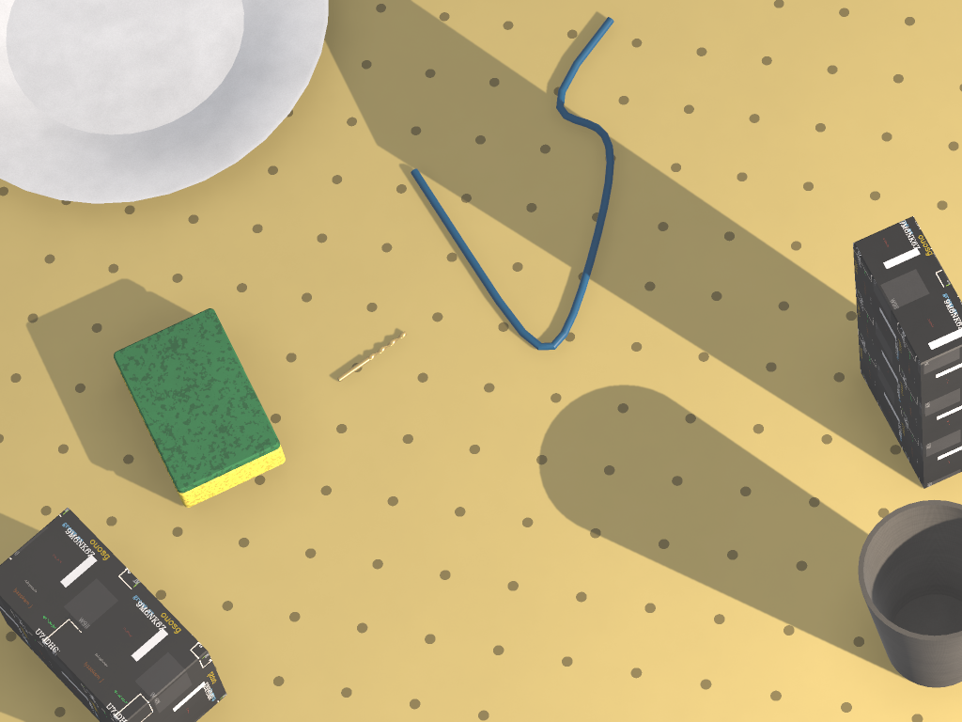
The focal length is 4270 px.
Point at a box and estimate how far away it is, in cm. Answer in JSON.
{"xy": [911, 346], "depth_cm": 239.6}
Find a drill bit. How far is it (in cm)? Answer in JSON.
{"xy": [369, 357], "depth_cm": 262.1}
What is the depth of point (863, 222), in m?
2.627
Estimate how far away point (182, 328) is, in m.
2.613
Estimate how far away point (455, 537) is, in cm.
256.5
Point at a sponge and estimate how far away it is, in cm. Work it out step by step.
Location: (199, 407)
Opposite edges: (162, 330), (236, 484)
Span in pixels = √((236 - 162)² + (484 - 330)²) = 171 px
Physical span ≈ 10.8 cm
Distance = focal length × physical span / span in pixels = 4270 × 10.8 / 171 = 269.7 cm
